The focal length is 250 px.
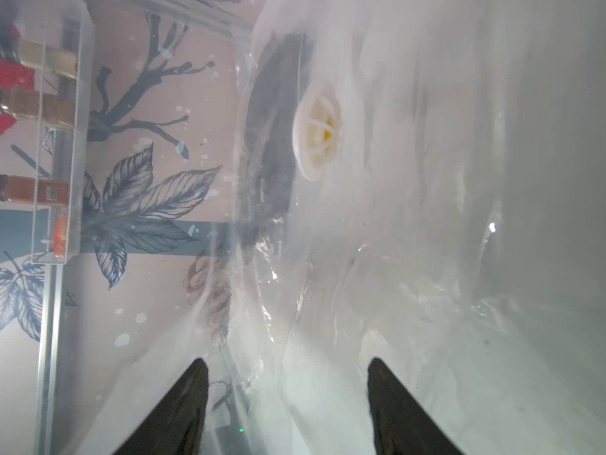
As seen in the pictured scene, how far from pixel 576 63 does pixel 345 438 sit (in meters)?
0.265

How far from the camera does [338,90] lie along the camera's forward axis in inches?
10.38

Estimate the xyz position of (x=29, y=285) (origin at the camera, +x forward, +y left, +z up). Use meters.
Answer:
(0.488, 0.572, -0.113)

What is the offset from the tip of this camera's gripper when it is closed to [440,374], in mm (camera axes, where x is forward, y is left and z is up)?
(59, -86, -29)

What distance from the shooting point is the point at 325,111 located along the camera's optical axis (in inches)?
11.07

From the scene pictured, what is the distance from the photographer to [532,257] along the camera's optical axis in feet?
0.402

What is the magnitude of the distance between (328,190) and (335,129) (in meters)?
0.058

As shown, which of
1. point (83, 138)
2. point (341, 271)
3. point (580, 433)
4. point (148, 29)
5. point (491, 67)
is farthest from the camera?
point (148, 29)

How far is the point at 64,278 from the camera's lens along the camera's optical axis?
51.7cm

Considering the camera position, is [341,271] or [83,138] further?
[83,138]

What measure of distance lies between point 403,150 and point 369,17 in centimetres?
12.9

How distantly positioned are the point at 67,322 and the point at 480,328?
0.743 meters

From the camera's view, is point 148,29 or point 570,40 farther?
point 148,29

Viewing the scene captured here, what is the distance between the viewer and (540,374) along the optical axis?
0.118 metres

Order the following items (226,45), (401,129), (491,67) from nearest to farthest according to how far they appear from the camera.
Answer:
(491,67)
(401,129)
(226,45)

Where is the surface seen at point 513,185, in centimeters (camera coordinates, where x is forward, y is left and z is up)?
(13.0, -10.0, 1.9)

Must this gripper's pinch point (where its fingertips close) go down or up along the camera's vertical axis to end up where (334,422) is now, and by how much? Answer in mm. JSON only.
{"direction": "down", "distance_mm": 114}

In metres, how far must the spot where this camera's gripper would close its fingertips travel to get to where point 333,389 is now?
0.172

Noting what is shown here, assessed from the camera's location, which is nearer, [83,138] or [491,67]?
[491,67]

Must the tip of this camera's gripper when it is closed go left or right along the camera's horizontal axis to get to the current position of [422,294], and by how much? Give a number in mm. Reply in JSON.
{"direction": "right", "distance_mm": 82}

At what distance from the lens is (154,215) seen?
0.590 meters

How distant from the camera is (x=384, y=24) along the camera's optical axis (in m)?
0.211

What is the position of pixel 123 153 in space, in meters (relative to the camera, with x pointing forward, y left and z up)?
(0.549, 0.410, 0.158)

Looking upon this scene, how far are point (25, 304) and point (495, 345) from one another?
768 mm

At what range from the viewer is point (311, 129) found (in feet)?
1.002

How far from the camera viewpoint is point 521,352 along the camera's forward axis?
12.4 cm

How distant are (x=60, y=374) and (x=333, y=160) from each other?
0.734 meters
